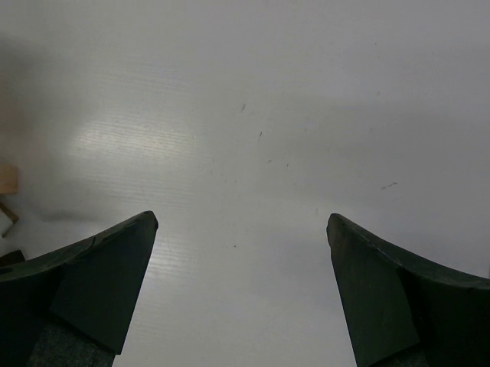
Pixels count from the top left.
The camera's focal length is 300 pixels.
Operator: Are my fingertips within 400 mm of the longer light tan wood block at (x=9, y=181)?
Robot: Yes.
